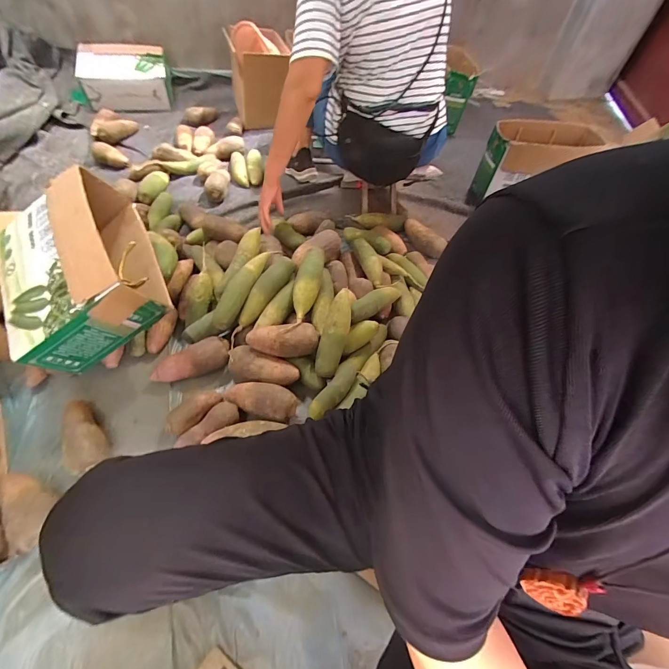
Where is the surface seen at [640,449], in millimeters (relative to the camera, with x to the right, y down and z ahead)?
(121, 45, 137)

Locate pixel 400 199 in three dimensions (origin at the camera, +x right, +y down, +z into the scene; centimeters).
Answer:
(26.2, -53.4, 137.1)

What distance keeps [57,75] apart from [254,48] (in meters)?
1.055

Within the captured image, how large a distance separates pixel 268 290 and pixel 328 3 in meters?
0.649

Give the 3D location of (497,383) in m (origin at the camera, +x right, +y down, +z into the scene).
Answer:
(0.065, 0.019, 0.138)

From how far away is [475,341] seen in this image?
0.463ft

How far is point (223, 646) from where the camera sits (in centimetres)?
56.9

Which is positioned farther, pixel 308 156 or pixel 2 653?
pixel 308 156

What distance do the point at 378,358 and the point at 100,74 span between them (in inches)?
73.75

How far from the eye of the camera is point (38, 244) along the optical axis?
717 millimetres

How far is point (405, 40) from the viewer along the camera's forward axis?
2.759 ft

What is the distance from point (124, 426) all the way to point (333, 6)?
105.1 cm

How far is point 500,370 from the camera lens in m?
0.137

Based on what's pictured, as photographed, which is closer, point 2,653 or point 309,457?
point 309,457

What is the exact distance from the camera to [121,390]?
2.736ft

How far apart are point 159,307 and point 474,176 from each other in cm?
133.7

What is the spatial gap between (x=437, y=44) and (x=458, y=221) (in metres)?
0.598

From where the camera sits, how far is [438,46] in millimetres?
887

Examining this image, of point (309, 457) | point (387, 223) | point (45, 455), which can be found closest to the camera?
point (309, 457)

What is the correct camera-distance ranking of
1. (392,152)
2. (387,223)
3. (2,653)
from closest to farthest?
1. (2,653)
2. (392,152)
3. (387,223)

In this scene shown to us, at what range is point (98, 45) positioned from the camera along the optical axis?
169.4 centimetres

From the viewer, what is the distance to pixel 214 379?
871mm

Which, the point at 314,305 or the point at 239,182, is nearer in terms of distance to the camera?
the point at 314,305
